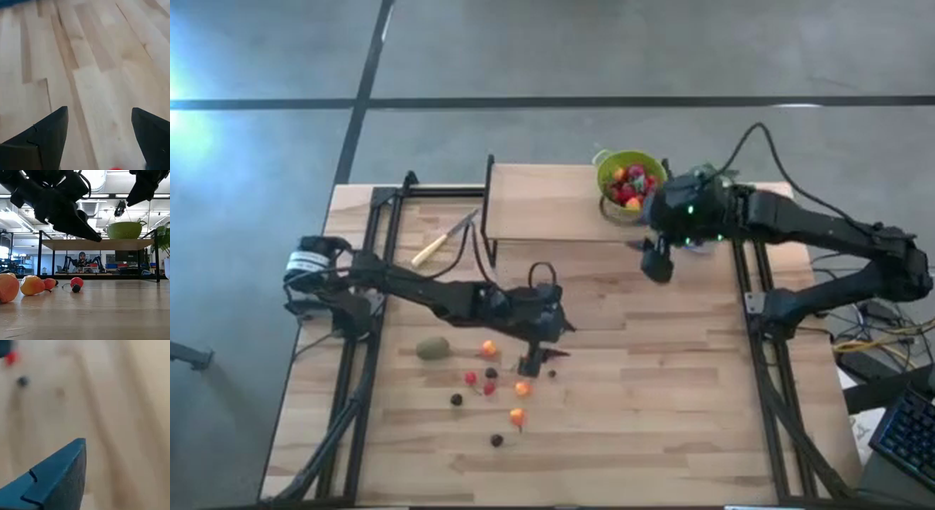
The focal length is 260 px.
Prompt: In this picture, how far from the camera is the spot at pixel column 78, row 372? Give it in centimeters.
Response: approx. 41.6 cm

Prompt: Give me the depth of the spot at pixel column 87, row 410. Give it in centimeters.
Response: approx. 39.2 cm

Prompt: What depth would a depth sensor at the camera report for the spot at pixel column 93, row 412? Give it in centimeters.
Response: approx. 39.0 cm

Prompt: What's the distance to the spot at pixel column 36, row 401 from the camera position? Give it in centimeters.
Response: approx. 40.0 cm

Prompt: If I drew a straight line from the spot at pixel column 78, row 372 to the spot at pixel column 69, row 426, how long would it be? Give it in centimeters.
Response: approx. 9.2 cm

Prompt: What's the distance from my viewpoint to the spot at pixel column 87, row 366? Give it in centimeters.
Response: approx. 42.0 cm

